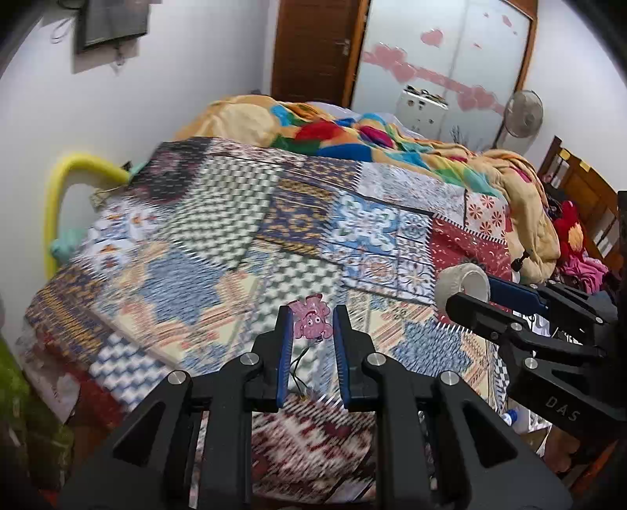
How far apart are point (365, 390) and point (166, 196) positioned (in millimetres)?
541

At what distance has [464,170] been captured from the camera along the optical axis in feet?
1.714

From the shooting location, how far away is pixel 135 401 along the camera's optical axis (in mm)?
188

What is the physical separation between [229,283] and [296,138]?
18.74 inches

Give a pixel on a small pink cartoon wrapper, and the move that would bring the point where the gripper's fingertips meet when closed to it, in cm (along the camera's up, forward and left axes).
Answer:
[310, 317], offset (0.3, -1.4, 0.1)

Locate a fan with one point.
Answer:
[523, 114]

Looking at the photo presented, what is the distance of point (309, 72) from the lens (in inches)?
81.55

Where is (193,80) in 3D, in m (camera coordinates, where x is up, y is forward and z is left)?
(1.173, 1.171, 0.821)

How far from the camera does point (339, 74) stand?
2.022 meters

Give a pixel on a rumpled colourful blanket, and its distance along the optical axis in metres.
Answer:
[353,137], 0.576 metres

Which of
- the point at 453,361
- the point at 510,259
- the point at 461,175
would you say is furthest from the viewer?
the point at 461,175

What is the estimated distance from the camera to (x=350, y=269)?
0.386 meters

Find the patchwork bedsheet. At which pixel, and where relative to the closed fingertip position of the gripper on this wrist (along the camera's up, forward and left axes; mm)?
(220, 235), offset (65, 275, 167)

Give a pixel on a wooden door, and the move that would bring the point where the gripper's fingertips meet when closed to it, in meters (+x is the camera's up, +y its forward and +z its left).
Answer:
(314,47), offset (2.194, 1.717, -0.001)

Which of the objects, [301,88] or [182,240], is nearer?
[182,240]

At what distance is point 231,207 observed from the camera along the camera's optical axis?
17.80 inches

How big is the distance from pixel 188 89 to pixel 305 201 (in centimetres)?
147.1

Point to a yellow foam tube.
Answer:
[54, 190]

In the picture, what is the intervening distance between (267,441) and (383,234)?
0.396 meters

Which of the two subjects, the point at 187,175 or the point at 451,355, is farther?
the point at 187,175

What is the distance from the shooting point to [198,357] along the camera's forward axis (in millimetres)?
259

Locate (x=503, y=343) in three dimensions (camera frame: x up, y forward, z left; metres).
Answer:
(-0.044, 0.084, -0.092)

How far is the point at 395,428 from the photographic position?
0.048m
